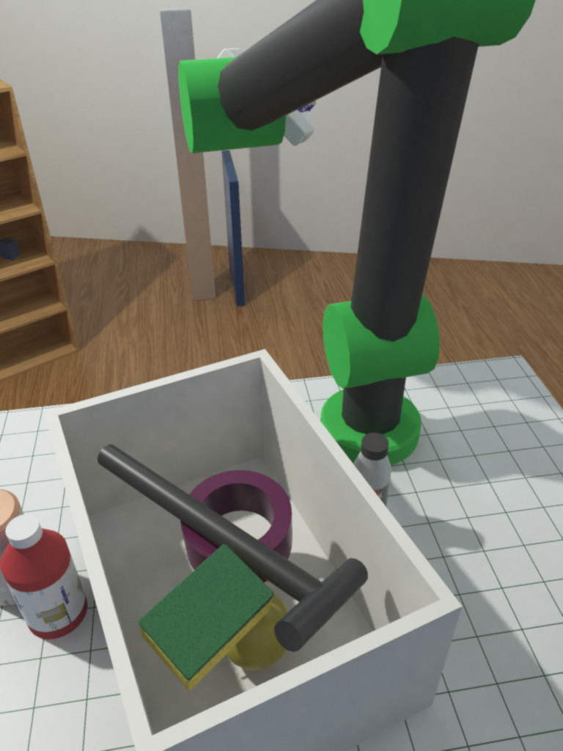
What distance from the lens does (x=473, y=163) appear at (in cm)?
294.8

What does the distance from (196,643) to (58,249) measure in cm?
319.3

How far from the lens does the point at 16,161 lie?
89.47 inches

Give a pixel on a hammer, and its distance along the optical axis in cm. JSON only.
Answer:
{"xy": [249, 551], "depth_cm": 57.4}

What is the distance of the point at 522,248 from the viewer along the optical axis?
317.0 cm

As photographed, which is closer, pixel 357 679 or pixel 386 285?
pixel 357 679

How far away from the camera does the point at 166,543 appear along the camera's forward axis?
752 mm

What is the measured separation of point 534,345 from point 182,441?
223.1 cm

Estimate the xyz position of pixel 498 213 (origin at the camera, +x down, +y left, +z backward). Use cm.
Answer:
(-78.1, -105.0, -307.8)

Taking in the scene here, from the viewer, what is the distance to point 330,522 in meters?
0.692

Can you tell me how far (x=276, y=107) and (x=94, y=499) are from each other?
501 millimetres

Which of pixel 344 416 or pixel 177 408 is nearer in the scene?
pixel 177 408

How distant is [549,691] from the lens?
61.7 cm

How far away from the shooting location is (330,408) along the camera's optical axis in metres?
0.889

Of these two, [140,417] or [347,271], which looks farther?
[347,271]

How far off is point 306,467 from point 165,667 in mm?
250

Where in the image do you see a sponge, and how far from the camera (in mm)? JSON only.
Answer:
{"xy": [206, 615], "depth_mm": 525}

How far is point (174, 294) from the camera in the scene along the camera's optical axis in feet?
9.867

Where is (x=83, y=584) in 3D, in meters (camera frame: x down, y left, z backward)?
(0.234, 0.221, -0.713)
